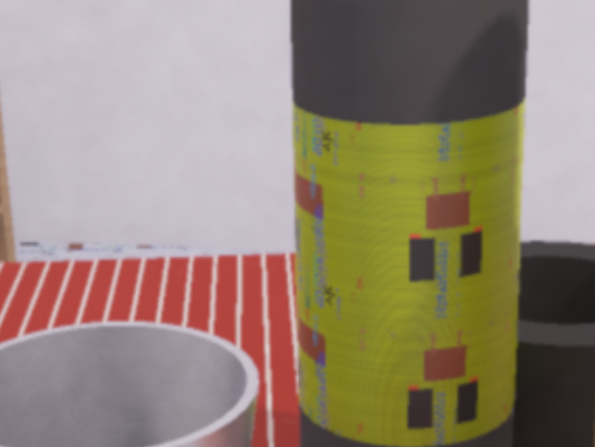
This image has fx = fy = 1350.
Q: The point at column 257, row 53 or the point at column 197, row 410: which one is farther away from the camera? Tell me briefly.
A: The point at column 257, row 53 is further.
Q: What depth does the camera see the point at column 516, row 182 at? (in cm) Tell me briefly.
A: Maybe 44.2 cm.
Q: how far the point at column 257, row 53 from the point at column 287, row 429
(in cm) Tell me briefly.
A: Just about 244.2 cm.
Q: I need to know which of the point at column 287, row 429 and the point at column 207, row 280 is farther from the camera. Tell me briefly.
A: It would be the point at column 207, row 280.
